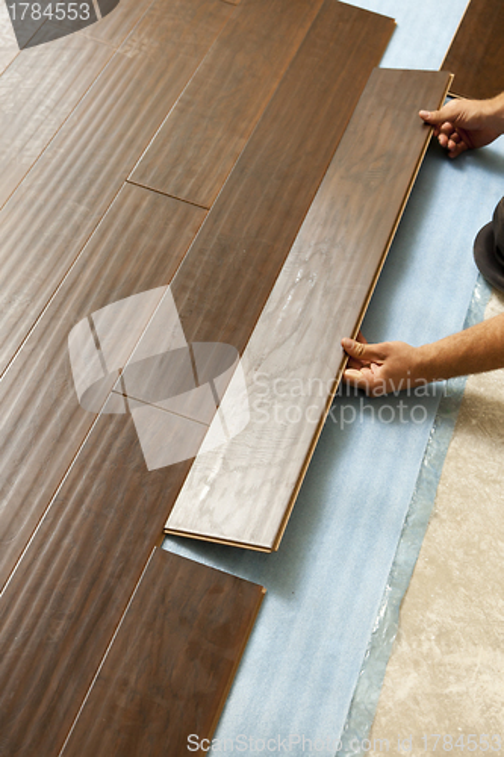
Tell me the width of the laminate wood plank at (312, 320) in the real world.
A) 0.06 meters B) 0.04 meters C) 0.09 meters D) 0.13 meters
D)

